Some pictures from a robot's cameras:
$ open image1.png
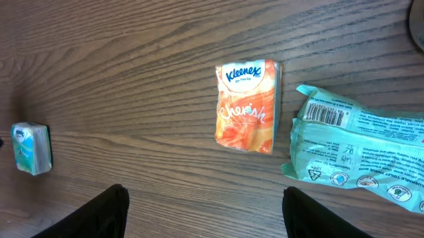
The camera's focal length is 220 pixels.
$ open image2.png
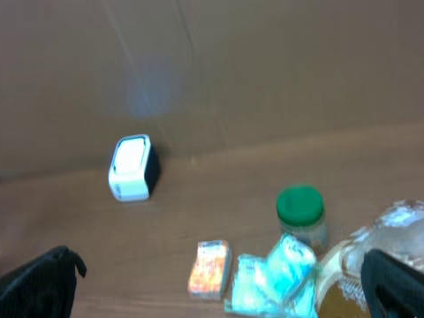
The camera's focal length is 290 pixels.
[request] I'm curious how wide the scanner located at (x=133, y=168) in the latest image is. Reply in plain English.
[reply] Looks like 11.2 centimetres.
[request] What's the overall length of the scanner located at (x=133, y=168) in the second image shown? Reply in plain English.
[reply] Around 15.7 centimetres, longest side.
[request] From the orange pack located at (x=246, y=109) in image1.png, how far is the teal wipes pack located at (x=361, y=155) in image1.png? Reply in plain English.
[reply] approx 8.8 centimetres
